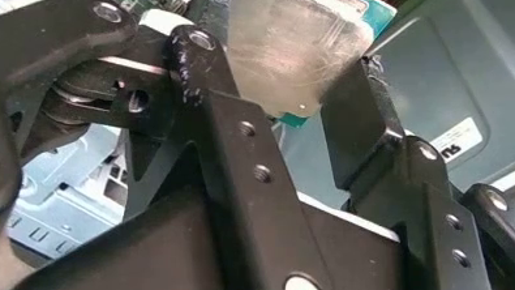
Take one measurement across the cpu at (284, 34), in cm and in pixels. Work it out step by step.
Physical size ≈ 3.8 cm
Opposite edges: (229, 4), (345, 69)
Size in the image = √((345 − 229)² + (69 − 4)²) = 133 px
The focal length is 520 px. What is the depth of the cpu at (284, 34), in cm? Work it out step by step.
Distance from the camera = focal length × physical size ÷ size in the image = 520 × 3.8 ÷ 133 = 14.9 cm
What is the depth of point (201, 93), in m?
0.10
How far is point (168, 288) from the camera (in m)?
0.06
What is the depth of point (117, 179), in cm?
32.7
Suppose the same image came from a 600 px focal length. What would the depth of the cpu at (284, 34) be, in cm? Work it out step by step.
Distance from the camera = focal length × physical size ÷ size in the image = 600 × 3.8 ÷ 133 = 17.1 cm
